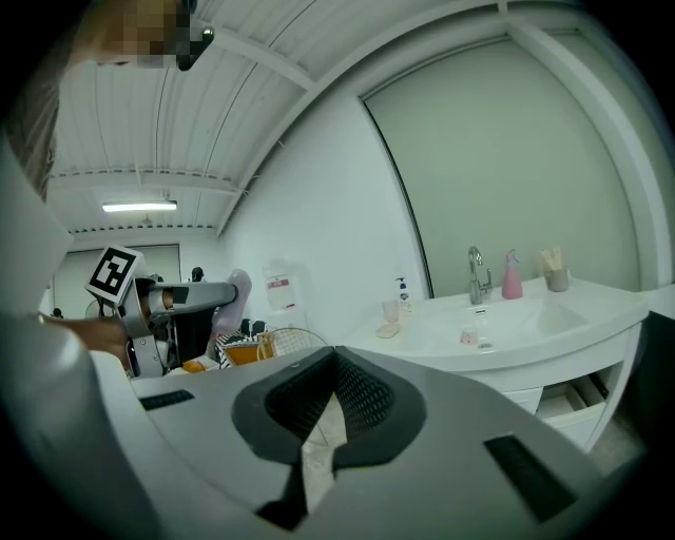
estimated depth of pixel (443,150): 79 centimetres.
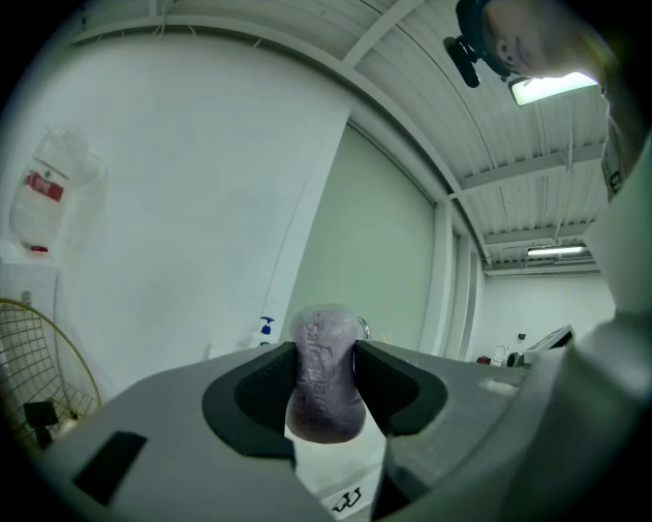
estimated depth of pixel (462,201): 173 centimetres.
